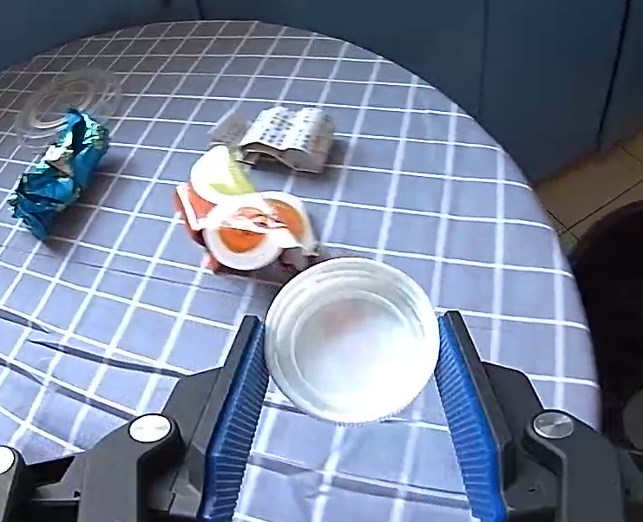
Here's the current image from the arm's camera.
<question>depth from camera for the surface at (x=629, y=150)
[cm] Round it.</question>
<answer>109 centimetres.</answer>
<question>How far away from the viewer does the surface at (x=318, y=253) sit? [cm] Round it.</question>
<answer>25 centimetres.</answer>
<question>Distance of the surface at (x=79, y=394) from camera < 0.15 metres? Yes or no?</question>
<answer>No.</answer>
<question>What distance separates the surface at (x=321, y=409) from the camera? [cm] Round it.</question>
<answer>12 centimetres.</answer>
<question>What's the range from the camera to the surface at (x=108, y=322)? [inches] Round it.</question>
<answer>9 inches.</answer>
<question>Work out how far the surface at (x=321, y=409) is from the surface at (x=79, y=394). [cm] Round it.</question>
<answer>14 centimetres.</answer>
